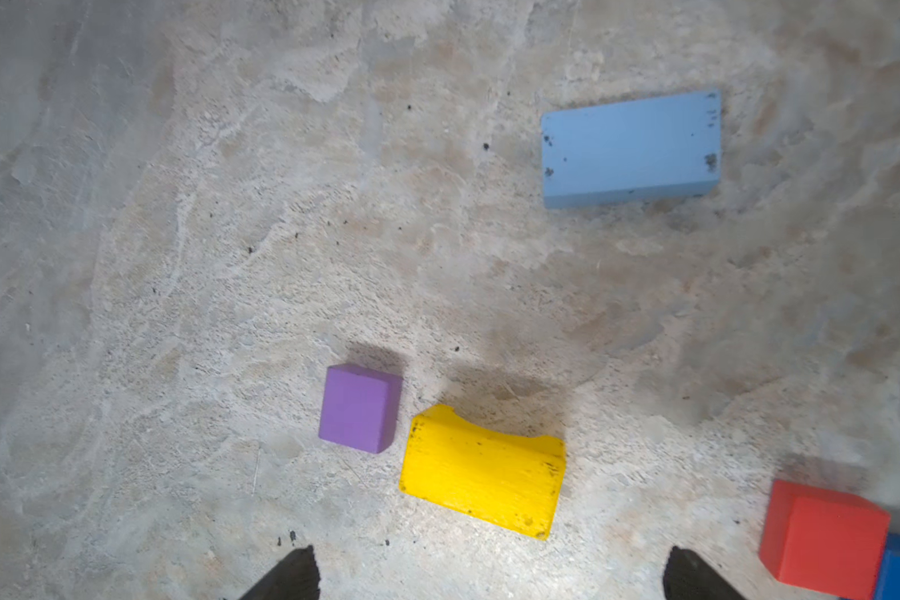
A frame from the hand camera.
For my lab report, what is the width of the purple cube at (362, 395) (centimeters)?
3.1 centimeters
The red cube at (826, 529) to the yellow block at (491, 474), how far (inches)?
4.6 inches
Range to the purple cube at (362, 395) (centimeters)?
16.0 centimeters
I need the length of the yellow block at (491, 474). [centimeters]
5.7 centimeters
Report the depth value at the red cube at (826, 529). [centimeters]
13.3 centimeters
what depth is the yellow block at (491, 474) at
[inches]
5.4 inches
